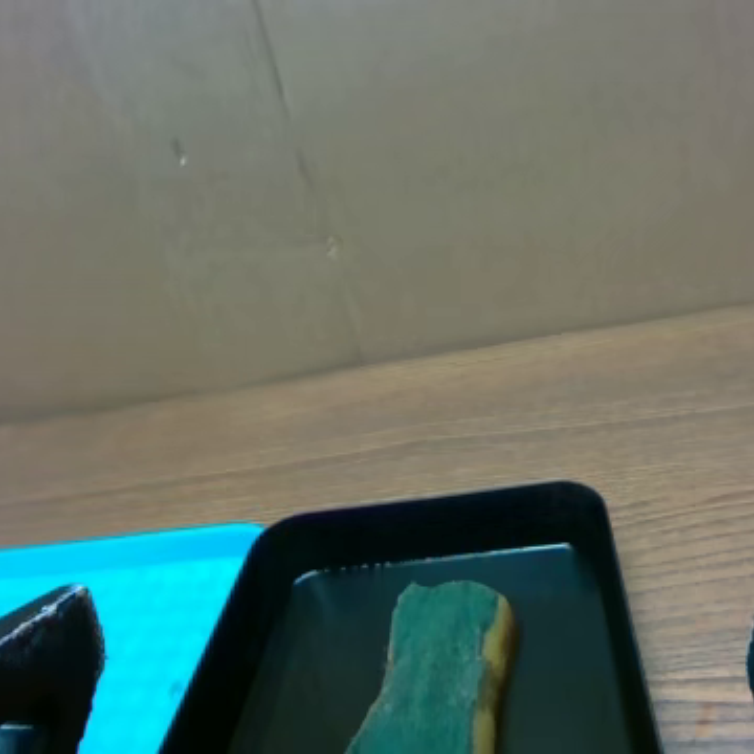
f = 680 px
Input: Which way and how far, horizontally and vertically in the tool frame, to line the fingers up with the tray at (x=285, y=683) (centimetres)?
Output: left 6.6 cm / down 19.7 cm
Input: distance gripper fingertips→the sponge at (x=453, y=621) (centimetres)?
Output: 21.7 cm
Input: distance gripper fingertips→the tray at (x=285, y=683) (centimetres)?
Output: 26.3 cm
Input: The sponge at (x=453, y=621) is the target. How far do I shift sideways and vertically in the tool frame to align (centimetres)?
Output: right 1.3 cm / down 15.1 cm
